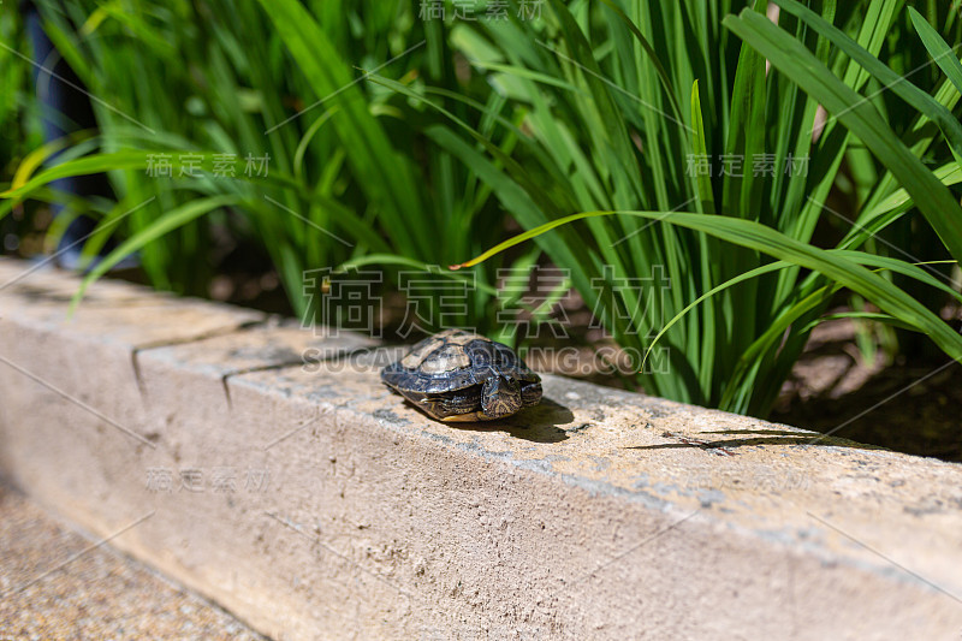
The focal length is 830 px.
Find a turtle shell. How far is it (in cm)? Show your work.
Location: (457, 374)
Opposite edges: (381, 375), (536, 374)
Size in the image = sqrt((536 - 381)**2 + (375 - 374)**2) = 155 px
Real size ~ 11.5 cm
Distance = focal length * real size / size in the image = 830 * 11.5 / 155 = 61.6 cm
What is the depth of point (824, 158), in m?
0.621
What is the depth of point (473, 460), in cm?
58.0
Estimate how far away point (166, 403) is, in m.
0.795
